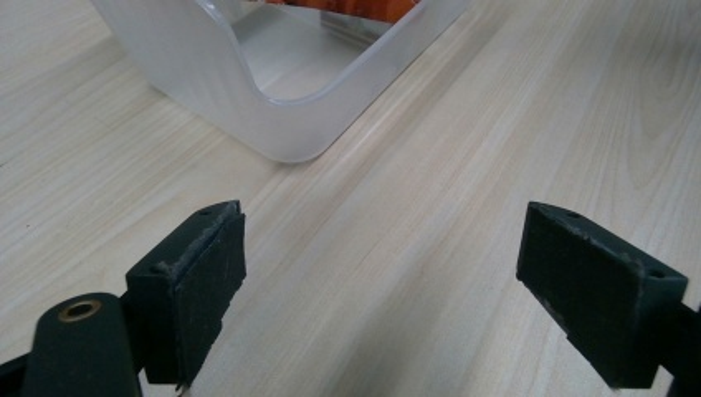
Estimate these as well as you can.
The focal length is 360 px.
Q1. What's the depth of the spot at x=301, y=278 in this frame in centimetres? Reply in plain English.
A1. The spot at x=301, y=278 is at a depth of 15.7 cm.

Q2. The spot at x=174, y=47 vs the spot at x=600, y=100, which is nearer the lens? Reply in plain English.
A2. Checking the spot at x=174, y=47 against the spot at x=600, y=100, the one with less depth is the spot at x=174, y=47.

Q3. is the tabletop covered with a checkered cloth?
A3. no, it's a bare surface with a pale wood grain.

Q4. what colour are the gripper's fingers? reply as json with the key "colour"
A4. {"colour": "black"}

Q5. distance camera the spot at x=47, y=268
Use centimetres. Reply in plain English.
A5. The camera sees the spot at x=47, y=268 at a depth of 15.6 cm.

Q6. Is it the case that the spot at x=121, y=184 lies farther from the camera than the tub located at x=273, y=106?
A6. yes

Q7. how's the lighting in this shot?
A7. soft and a bit dim

